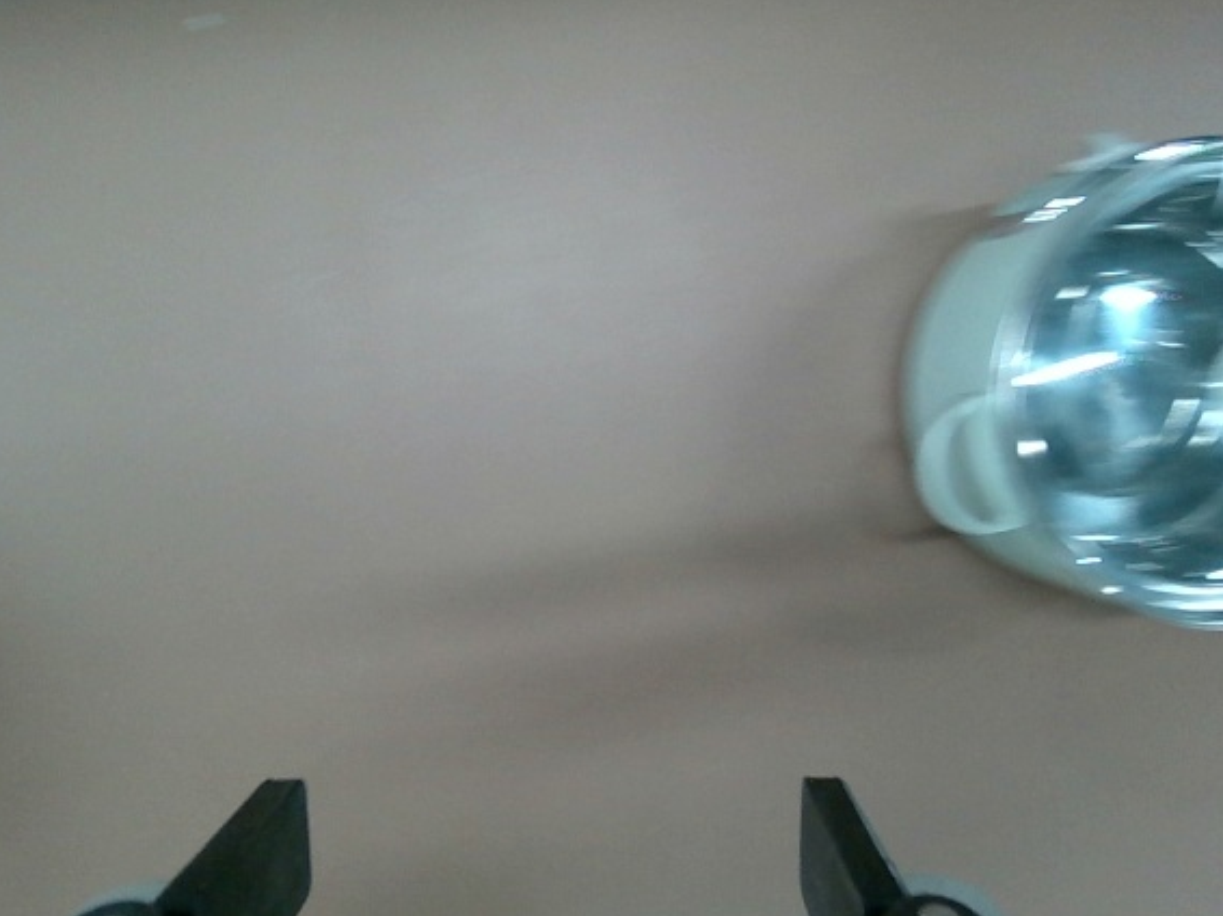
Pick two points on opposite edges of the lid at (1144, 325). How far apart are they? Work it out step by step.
Physical size ~ 23.6 cm
Edge pixels: (1144, 150), (1144, 608)
Size in pixels = 608 - 150 = 458 px
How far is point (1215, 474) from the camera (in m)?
0.47
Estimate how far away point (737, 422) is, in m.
0.54
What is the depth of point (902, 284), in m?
0.54
